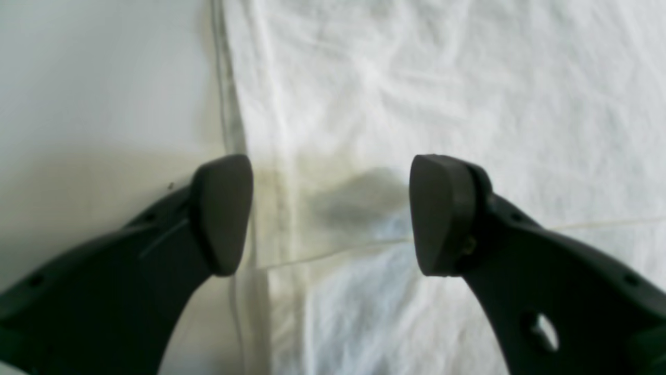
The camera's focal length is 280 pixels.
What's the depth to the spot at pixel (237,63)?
5.0 inches
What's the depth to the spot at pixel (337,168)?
4.9 inches
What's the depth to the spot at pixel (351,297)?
4.7 inches
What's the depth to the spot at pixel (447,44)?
5.1 inches
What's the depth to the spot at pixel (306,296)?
4.7 inches
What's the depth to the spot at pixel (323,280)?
4.7 inches
